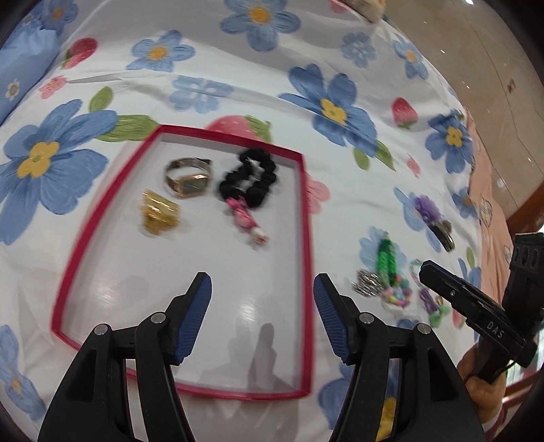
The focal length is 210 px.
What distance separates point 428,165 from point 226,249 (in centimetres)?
72.6

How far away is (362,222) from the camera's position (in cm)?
28.7

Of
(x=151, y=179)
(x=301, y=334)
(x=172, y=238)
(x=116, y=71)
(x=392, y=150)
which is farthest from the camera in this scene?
(x=392, y=150)

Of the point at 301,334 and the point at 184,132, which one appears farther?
the point at 184,132

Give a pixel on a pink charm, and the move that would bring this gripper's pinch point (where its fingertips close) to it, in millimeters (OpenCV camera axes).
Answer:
[247, 219], offset (-15, -39, 81)

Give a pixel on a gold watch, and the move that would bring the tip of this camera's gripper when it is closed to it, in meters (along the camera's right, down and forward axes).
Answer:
[188,179], offset (-0.080, -0.083, 0.082)

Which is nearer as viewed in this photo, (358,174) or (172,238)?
(172,238)

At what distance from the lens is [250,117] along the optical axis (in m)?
0.328

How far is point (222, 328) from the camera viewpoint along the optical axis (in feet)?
0.522

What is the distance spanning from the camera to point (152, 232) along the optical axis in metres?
0.189

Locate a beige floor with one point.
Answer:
(476,51)

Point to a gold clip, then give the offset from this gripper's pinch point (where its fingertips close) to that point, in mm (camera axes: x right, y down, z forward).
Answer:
(158, 213), offset (-101, -45, 57)

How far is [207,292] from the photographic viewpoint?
0.109 metres

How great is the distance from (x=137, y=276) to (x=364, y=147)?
49.1 cm

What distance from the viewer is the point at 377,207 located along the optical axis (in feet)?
1.043

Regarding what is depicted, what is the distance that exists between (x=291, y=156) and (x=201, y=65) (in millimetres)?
289

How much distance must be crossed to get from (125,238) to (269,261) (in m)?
0.148

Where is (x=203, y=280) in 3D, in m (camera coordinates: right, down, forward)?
(-0.032, 0.030, 0.107)

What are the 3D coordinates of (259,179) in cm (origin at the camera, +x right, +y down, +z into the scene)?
(-0.3, -5.4, 25.0)

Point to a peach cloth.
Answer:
[493,221]

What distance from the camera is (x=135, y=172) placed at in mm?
215

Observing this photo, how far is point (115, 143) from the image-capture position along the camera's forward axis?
223mm

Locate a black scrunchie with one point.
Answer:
[250,179]
